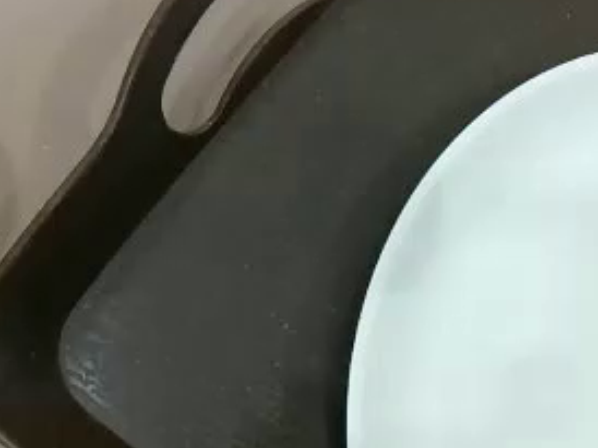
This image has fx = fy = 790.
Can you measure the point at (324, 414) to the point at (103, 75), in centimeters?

It's about 13.3 centimeters.

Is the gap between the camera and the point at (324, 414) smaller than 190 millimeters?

no

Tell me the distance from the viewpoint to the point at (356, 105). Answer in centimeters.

Looks like 26.4 centimeters.

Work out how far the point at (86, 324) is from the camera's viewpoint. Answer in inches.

Depth: 9.6 inches.

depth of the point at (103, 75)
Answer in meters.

Roughly 0.260 meters.

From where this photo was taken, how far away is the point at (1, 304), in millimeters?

231 millimeters or so.

